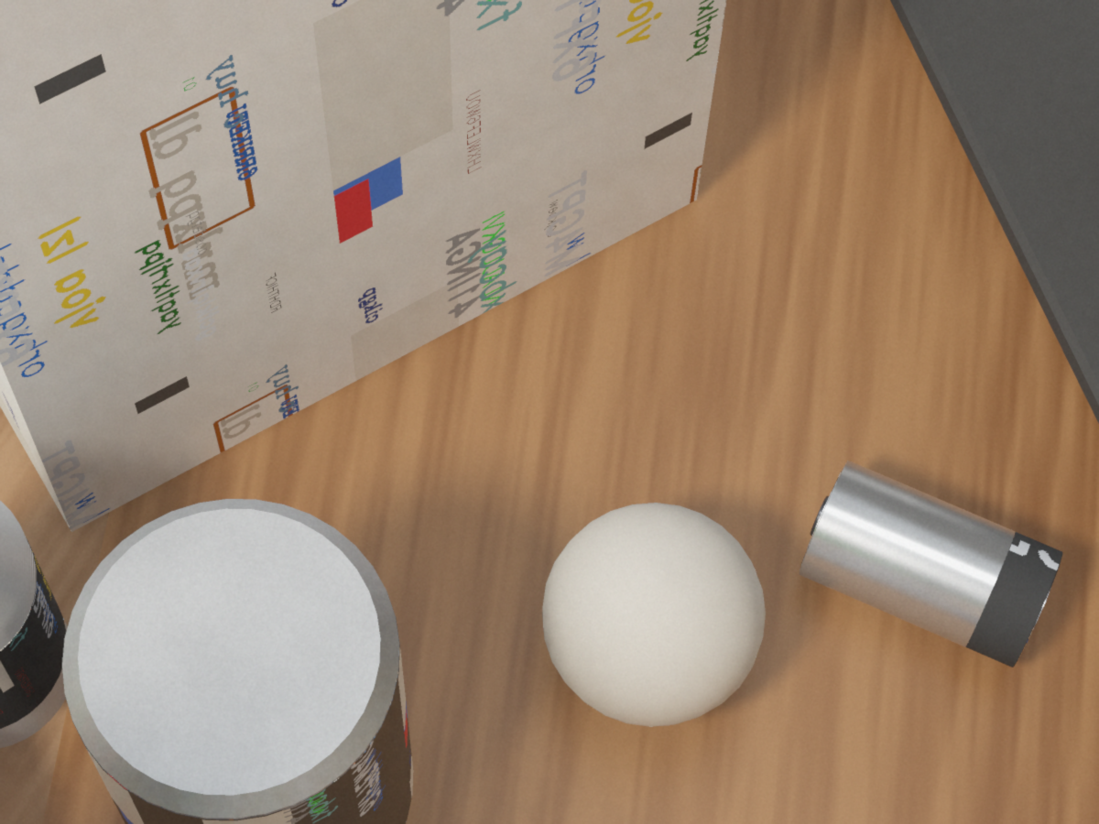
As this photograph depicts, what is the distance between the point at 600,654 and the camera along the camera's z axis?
0.622 m

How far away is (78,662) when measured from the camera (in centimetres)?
55.2

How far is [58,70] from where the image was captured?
499 mm

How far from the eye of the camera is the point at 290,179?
58.6cm

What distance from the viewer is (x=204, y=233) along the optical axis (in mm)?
585

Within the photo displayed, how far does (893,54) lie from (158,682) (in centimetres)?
31.8

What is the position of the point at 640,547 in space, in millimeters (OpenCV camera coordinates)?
(22, 34, 624)

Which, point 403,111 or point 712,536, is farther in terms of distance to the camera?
point 712,536

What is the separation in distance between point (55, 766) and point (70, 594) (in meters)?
0.048

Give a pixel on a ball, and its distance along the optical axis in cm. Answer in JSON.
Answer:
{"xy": [653, 614], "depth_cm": 61.7}

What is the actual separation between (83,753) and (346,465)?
0.343 ft

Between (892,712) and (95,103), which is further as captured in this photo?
(892,712)

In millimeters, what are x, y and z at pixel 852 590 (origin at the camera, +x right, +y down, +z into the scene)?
(79, 47, 660)

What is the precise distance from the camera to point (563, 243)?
0.701 m

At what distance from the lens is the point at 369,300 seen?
0.663 m

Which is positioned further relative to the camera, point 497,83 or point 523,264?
point 523,264

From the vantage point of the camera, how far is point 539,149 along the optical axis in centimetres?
64.4
